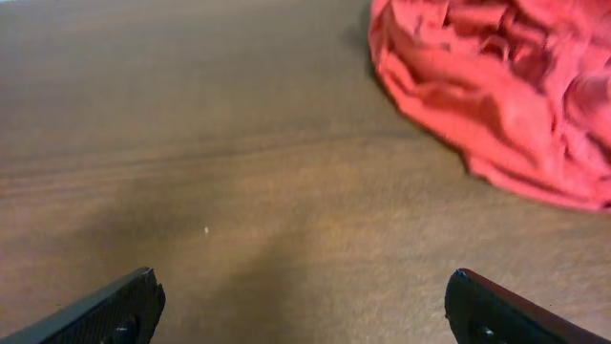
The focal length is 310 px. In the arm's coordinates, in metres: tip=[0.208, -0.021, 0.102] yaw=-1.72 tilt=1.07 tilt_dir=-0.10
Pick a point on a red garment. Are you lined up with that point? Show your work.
Red garment: at (493, 71)
Spot straight below the gripper: (316, 341)
Offset right in the picture ≈ 0.144 m
Offset up in the picture ≈ 0.180 m
Picture right, in the arm's axes = (cos(yaw), sin(yaw)) = (cos(-1.72), sin(-1.72)) = (-0.149, -0.989)
Picture up, in the arm's axes = (-sin(yaw), cos(yaw)) = (0.989, -0.149)
Move = offset right · picture right + offset up · picture up = 0.144 · (-0.149, -0.989) + 0.180 · (0.989, -0.149) = (0.157, -0.169) m
Target = tip + move = (0.208, -0.021) + (0.157, -0.169) = (0.365, -0.190) m
Length of the move = √(0.157² + (-0.169)²) = 0.231 m
Lined up (within 0.02 m)? 0.231 ≥ 0.02, so no
